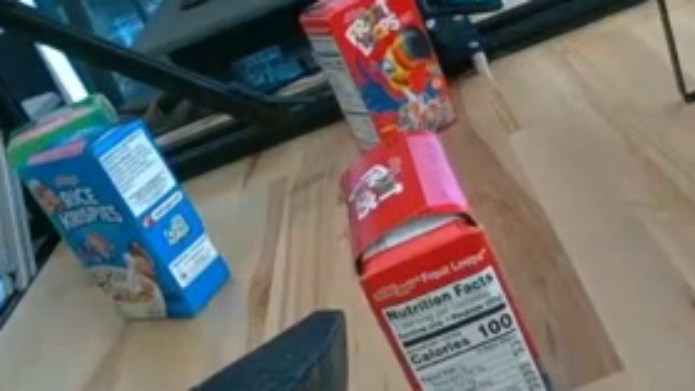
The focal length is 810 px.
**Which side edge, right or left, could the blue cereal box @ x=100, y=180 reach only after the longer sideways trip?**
right

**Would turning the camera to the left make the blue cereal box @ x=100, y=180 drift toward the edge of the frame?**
no

